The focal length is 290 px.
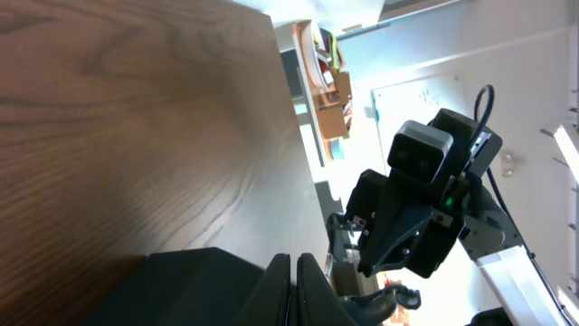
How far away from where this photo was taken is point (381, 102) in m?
2.846

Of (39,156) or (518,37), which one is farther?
(518,37)

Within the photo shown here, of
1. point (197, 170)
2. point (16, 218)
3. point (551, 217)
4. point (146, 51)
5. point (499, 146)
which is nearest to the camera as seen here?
point (16, 218)

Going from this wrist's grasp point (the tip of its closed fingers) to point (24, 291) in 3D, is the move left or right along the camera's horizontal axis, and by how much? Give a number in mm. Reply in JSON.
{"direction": "left", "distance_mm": 181}

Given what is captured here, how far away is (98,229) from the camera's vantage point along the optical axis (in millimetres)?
255

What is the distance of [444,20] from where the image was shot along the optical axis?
2563 mm

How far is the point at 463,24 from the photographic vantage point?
2.537 meters

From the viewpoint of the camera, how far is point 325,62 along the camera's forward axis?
1.196 meters

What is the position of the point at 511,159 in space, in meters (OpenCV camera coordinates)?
(2.024, -0.033, 2.675)

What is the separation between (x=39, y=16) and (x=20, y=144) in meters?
0.111

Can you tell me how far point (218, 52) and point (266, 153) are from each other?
0.777 feet

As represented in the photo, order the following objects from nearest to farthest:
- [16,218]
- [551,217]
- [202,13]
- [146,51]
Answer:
1. [16,218]
2. [146,51]
3. [202,13]
4. [551,217]

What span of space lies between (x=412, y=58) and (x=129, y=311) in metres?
2.964

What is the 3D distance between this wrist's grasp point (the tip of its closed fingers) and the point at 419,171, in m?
0.193

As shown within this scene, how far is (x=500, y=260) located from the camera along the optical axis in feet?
1.076

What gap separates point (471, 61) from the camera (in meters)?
2.584

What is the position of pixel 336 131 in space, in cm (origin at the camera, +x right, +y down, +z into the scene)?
(19.6, -14.0, 129.9)

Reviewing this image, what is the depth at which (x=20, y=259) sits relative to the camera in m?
0.199

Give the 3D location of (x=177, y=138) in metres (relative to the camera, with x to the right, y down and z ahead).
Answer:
(-0.147, -0.033, 0.380)

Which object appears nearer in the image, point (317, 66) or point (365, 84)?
point (317, 66)

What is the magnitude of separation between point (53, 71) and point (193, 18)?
27.2 centimetres

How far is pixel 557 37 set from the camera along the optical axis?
2407mm

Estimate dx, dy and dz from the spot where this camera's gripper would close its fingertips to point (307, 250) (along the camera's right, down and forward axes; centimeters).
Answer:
(4.5, 21.1, 73.3)

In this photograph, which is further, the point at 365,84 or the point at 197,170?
the point at 365,84

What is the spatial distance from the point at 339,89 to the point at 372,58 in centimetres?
174.2

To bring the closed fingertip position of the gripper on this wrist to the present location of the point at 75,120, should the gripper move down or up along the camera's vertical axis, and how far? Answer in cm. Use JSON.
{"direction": "up", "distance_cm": 7.1}

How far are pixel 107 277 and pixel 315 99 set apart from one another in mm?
1094
